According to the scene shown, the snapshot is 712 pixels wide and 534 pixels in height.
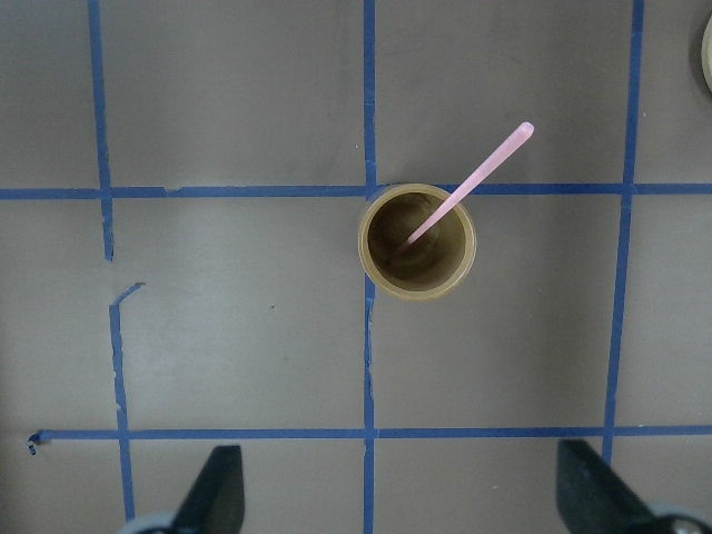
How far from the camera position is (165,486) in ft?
1.724

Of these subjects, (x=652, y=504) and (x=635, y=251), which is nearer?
(x=635, y=251)

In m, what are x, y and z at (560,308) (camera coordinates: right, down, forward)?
(0.193, 0.040, 0.496)

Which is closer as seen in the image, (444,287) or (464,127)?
(444,287)

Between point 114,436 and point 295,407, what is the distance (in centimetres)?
18.4

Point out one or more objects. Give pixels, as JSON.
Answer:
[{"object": "cylinder", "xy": [418, 241]}]

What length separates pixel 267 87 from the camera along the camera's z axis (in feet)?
1.521

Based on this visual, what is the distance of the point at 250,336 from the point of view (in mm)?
500

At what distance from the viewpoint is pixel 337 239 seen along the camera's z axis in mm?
485

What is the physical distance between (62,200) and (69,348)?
14.3 cm

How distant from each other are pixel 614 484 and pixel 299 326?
15.62 inches

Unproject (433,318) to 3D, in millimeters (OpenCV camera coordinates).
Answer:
(72, 50, 497)

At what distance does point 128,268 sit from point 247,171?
0.147m

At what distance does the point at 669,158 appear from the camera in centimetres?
47.3

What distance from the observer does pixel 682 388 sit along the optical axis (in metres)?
0.509

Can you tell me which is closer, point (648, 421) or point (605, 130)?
point (605, 130)

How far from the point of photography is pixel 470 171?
18.70 inches

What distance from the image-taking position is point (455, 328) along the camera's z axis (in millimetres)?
499
